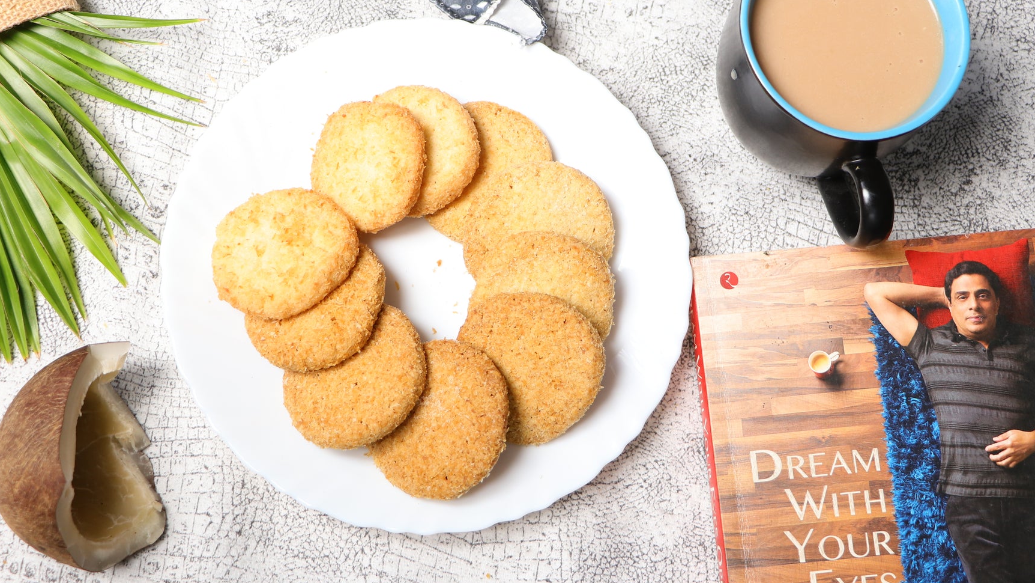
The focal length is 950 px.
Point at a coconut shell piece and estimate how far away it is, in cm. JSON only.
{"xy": [76, 464], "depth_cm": 36.9}
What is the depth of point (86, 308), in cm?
38.7
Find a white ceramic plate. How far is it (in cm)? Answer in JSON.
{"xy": [423, 263], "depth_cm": 37.6}
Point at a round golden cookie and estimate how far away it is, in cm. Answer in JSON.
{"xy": [449, 425], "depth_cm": 34.1}
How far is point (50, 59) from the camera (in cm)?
37.7
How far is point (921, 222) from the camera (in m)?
0.402
